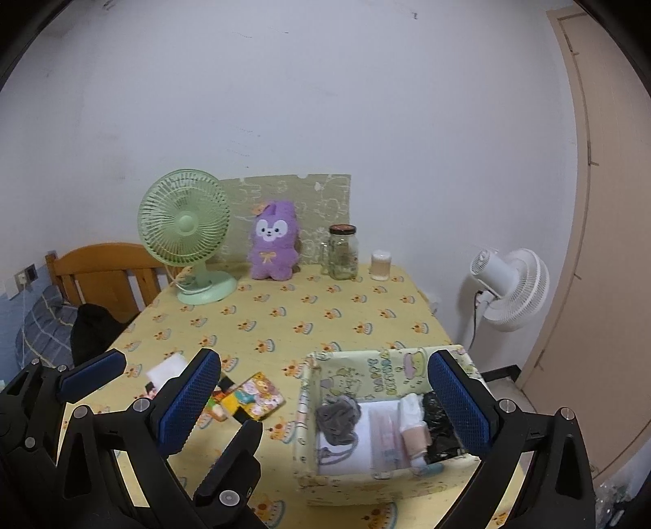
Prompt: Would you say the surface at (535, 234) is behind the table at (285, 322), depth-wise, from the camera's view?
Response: yes

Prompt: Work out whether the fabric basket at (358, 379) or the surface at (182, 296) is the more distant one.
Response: the surface at (182, 296)

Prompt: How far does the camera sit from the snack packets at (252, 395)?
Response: about 286mm

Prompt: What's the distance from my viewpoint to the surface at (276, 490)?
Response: about 197mm

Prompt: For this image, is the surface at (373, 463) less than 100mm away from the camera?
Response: no

